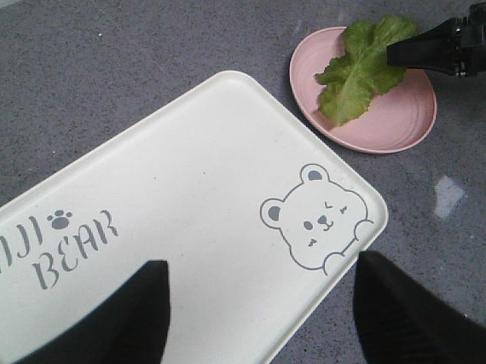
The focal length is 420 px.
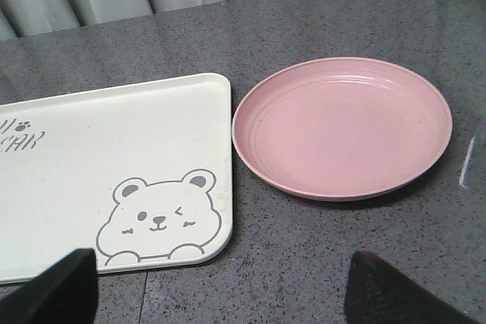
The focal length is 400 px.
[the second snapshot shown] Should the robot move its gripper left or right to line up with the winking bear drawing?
Left
